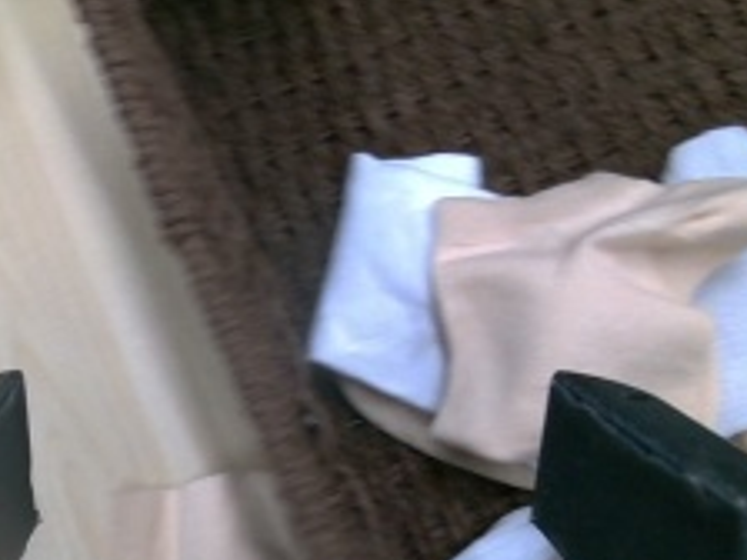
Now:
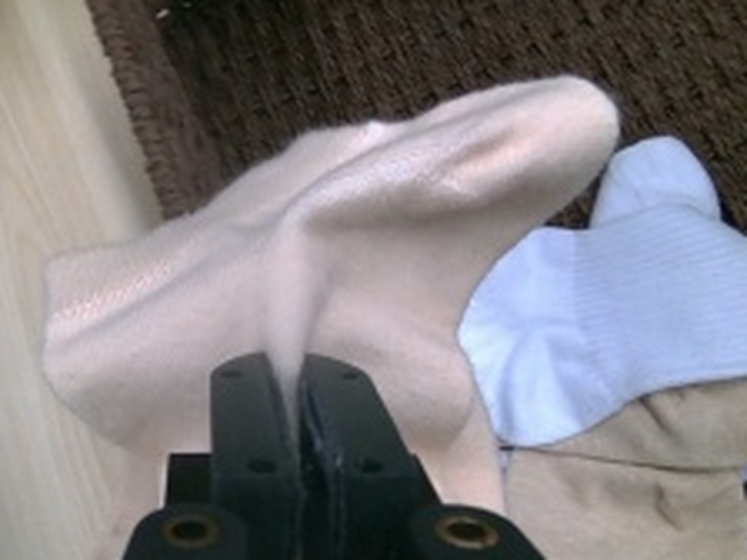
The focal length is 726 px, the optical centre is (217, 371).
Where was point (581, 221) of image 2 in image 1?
hidden
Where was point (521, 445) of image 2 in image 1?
hidden
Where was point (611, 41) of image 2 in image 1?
[661, 20]
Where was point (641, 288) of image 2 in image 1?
[725, 303]
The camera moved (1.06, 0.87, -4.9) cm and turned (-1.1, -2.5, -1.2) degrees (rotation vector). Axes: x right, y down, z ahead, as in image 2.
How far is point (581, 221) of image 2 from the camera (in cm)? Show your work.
Match in image 1: hidden, so can't triangulate
Depth ≈ 28.8 cm
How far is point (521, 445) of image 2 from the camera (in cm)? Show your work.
Match in image 1: hidden, so can't triangulate
Depth ≈ 26.4 cm
